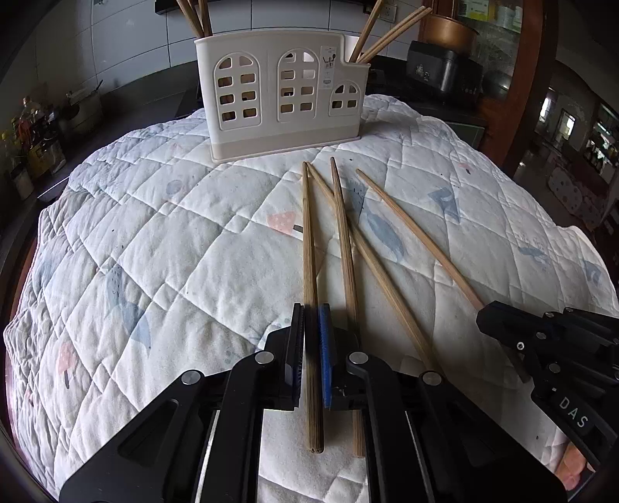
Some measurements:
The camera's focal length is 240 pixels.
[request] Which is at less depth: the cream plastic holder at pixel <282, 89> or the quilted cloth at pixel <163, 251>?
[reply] The quilted cloth.
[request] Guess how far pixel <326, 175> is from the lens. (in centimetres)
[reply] Around 22.9 centimetres.
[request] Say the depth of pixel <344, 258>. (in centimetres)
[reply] Around 15.4 centimetres.
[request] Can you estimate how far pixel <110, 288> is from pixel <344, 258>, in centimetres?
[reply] Around 17.9 centimetres.
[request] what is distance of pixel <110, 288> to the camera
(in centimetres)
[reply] Around 13.3 centimetres.
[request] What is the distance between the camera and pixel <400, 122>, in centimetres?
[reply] Around 36.2 centimetres.
